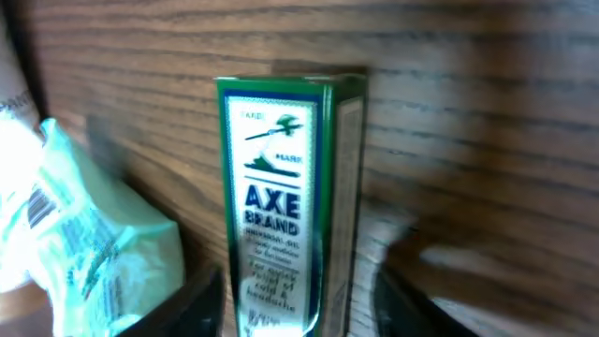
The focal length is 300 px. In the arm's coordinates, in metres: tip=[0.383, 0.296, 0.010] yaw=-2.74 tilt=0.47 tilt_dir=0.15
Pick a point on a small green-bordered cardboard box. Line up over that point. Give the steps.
Small green-bordered cardboard box: pixel (292, 117)
Spot straight below the gripper: (296, 278)
Error right in the picture ~ 0.005 m
Error up in the picture ~ 0.052 m
Picture right, in the arm's axes = (cos(yaw), sin(yaw)) = (cos(-2.74), sin(-2.74)) = (-0.920, -0.391)
Picture up, in the arm's axes = (-sin(yaw), cos(yaw)) = (0.391, -0.920)
Move = error right * picture right + error up * picture up = 0.005 * (-0.920, -0.391) + 0.052 * (0.391, -0.920) = (0.016, -0.050) m
Goal = tip + move = (0.383, 0.296) + (0.016, -0.050) = (0.399, 0.246) m
Distance to move = sqrt(0.016**2 + (-0.050)**2) = 0.052 m
Lined up before the move (within 0.02 m)? 0.052 >= 0.02, so no
